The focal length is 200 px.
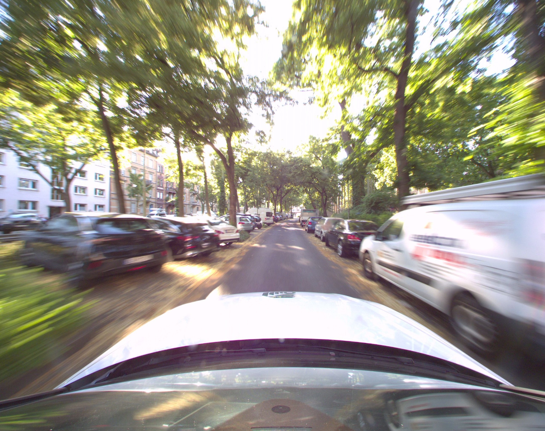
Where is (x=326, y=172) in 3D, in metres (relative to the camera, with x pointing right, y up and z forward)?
(7.88, 6.52, 32.19)

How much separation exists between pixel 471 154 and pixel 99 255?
9.85m

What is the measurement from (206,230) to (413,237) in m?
5.88

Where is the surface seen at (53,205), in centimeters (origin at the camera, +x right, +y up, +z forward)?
(-3215, 120, 2945)

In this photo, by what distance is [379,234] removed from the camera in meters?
4.66

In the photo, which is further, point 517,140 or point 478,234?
point 517,140

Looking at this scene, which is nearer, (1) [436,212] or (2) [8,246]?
(1) [436,212]

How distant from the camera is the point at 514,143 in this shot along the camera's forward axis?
546 cm

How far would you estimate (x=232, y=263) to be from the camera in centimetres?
674

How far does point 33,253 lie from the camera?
4.98m

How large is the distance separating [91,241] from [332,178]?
33010 millimetres

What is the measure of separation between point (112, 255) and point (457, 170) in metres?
39.3

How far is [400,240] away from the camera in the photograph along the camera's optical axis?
12.4ft

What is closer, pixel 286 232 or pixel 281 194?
pixel 286 232

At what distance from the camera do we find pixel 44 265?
15.8 ft

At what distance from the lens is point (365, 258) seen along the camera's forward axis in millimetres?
5222

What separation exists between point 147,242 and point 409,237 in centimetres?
548

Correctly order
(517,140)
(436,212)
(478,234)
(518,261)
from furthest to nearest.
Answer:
1. (517,140)
2. (436,212)
3. (478,234)
4. (518,261)

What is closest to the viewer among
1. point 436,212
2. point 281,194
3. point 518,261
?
point 518,261

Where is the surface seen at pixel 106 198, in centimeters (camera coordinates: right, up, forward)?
(-3155, 281, 3781)

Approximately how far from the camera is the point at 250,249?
9.37 m

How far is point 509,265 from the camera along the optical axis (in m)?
2.02

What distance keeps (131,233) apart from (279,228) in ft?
64.9
